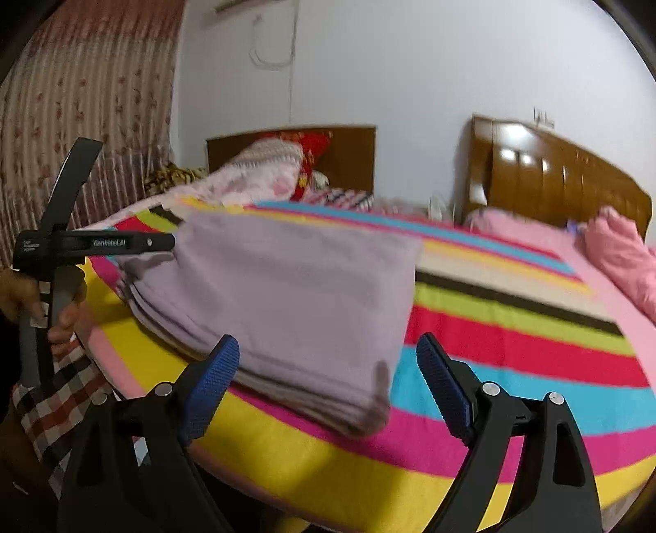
(1) camera-to-point at pixel column 254, row 176 minus camera-to-spot at pixel column 247, row 202?
Solution: ~20.7 cm
(2) Estimate the camera's range to the spot at pixel column 324, row 363.
Solution: ~13.5 cm
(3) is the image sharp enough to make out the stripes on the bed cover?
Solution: Yes, the stripes are clearly distinguishable in decent indoor light.
(4) What distance separates the spot at pixel column 234, row 333 from the camera?
Solution: ~14.9 cm
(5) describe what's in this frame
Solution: A gripper's jaws face a folded pale purple cloth on a bed with a colorful striped cover, while a hand at the left holds another black gripper device and wooden headboards stand against a white wall.
(6) Estimate the real-world distance between the spot at pixel column 149, row 370 and the point at pixel column 254, row 176.
Solution: ~134.0 cm
